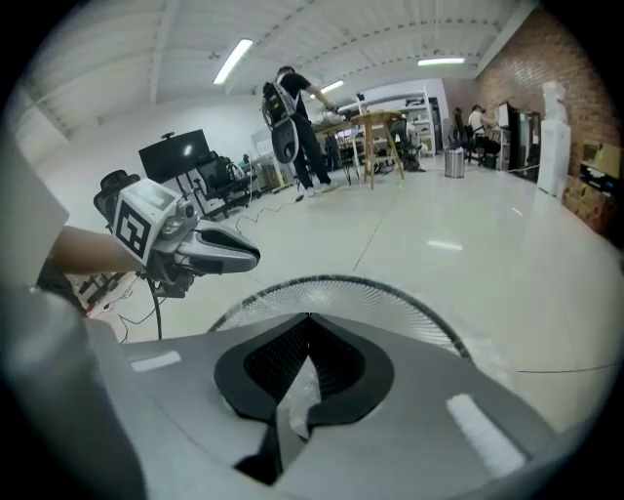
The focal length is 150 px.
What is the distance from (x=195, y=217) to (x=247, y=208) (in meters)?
2.31

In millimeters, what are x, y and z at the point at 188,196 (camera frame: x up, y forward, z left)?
(950, 2305, 2391)

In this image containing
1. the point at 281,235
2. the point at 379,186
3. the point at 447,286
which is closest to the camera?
the point at 447,286

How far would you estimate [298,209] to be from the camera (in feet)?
4.56

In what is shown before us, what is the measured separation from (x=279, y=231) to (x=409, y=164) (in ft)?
6.96

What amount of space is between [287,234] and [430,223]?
0.84 m

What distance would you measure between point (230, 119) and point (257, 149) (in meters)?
1.54

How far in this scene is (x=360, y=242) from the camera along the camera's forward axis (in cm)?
66.6

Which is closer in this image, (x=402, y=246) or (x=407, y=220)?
(x=402, y=246)

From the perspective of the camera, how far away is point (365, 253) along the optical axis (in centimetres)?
59.5

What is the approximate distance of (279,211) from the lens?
152.0cm

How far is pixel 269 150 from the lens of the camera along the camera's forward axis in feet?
8.10

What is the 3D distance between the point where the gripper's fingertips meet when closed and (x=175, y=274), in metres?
0.20

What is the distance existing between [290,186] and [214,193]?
1.64 m

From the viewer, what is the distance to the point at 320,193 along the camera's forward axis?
174.7 cm

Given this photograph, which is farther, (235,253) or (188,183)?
(188,183)

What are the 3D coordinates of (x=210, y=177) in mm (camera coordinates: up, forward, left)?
(1201, 2158, 1781)

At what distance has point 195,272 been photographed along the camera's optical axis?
0.20m

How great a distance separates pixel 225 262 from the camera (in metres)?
0.18

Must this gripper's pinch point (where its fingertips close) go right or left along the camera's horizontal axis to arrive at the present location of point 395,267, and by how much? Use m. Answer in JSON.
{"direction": "right", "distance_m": 0.307}

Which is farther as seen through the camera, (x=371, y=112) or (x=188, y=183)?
(x=188, y=183)

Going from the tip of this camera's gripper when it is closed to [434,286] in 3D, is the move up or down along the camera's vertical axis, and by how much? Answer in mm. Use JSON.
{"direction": "down", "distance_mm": 73}

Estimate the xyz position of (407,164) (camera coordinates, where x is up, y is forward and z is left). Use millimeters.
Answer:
(1209, 1813, -1426)

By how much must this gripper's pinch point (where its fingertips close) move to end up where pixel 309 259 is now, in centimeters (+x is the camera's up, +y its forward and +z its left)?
(-0.9, 55.4, 0.2)

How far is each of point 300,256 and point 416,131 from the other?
14.696 feet

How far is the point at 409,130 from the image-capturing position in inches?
100.01

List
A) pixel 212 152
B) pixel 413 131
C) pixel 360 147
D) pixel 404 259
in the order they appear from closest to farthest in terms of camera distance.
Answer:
1. pixel 404 259
2. pixel 212 152
3. pixel 413 131
4. pixel 360 147
